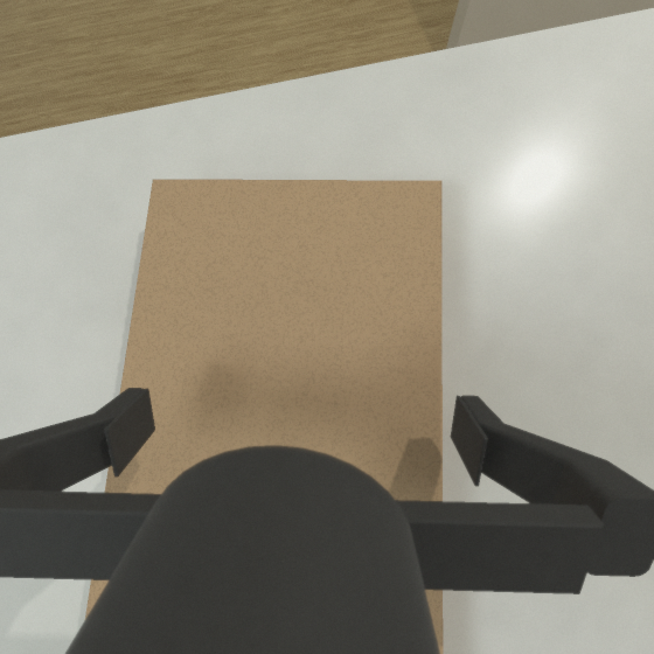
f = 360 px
Would you say pixel x=408, y=443 or pixel x=402, y=123 is farther from the camera? Answer in a sentence. It would be pixel x=402, y=123.
Check whether the distance from the camera to the box at x=291, y=329 is below 300 mm. yes
Where along the depth axis is pixel x=160, y=289, counting from the camera in millimetres? Tell me briefly. 166 mm.
